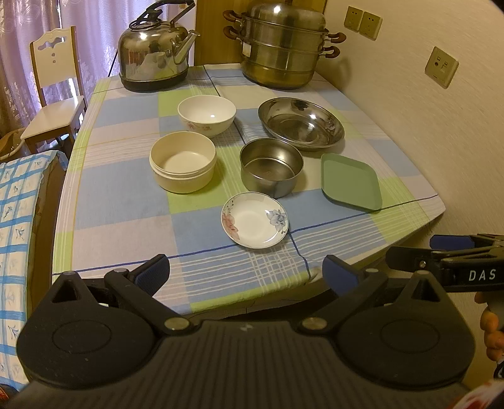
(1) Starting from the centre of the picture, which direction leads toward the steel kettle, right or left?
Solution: left
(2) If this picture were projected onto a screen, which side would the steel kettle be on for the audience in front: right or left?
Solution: left
